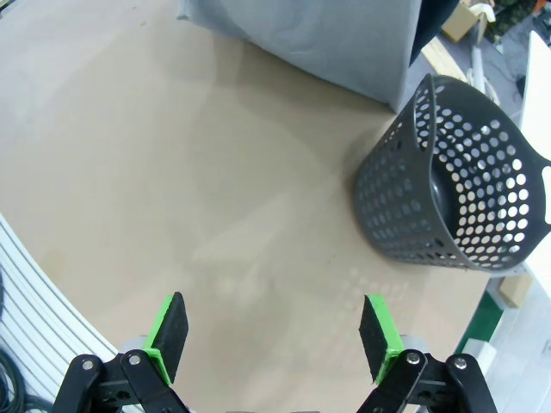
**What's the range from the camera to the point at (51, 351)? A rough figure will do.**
13 in

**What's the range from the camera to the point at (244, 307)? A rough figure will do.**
16 in

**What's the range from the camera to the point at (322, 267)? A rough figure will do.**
17 in

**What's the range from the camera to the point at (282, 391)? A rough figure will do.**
15 in

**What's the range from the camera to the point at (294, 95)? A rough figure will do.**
19 in

